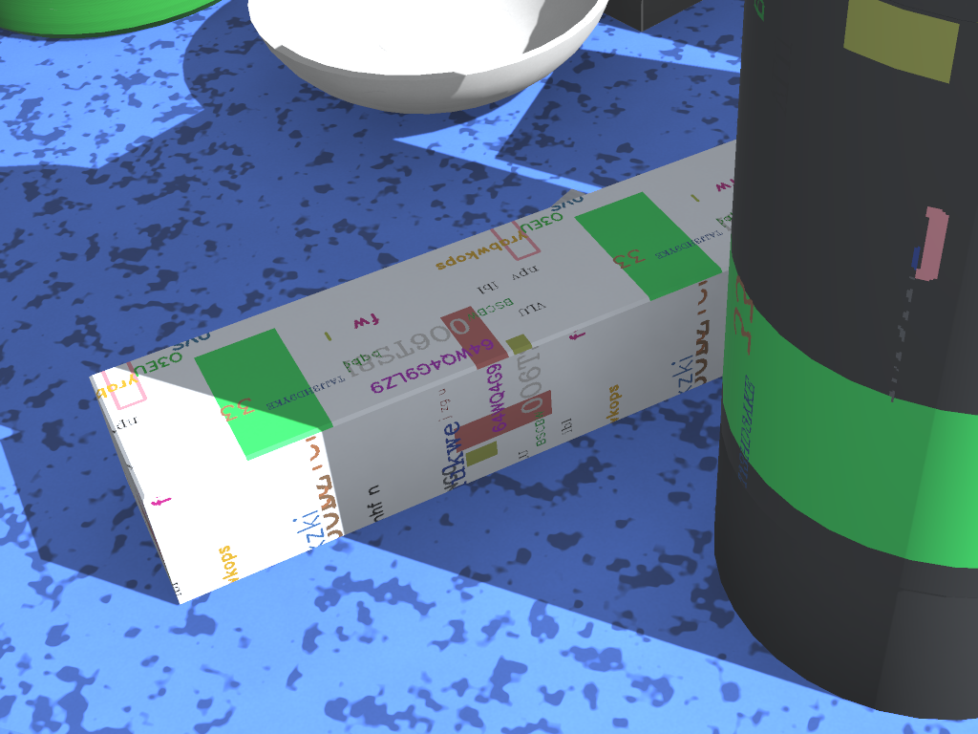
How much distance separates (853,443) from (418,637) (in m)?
0.111

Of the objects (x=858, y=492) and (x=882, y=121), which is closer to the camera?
(x=882, y=121)

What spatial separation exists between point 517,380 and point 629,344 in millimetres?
30

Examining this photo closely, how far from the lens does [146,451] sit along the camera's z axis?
0.304 meters

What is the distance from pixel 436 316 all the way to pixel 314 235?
0.098m

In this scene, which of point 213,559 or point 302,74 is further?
point 302,74

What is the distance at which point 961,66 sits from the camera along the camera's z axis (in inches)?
7.37

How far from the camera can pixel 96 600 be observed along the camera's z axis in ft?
1.054

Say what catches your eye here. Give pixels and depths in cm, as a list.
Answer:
- box [424,373]: 31.5 cm

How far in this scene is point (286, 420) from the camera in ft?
1.009

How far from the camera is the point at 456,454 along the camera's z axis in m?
0.330

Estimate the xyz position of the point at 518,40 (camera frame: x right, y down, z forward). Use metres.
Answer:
(0.010, -0.110, 0.478)

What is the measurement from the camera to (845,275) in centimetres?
22.1

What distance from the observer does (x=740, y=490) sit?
0.926 feet

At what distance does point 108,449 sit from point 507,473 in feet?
0.334

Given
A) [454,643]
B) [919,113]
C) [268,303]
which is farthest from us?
[268,303]

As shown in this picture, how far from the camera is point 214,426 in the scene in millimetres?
308

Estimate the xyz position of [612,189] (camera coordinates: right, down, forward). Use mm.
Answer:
(31, -45, 360)
